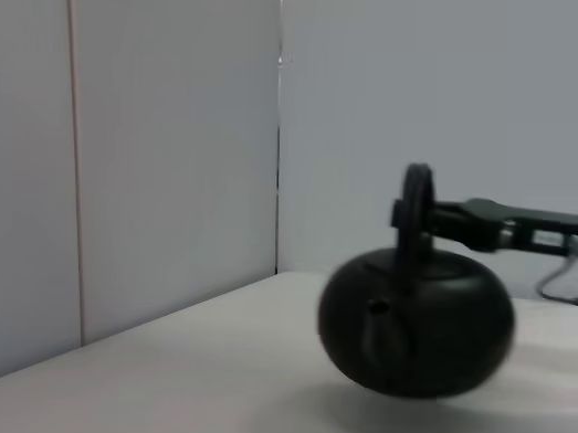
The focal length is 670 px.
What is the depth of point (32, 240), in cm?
58.5
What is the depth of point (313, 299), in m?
0.815
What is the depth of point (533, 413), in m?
0.487
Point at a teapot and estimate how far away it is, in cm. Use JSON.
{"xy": [417, 323], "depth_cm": 40.0}
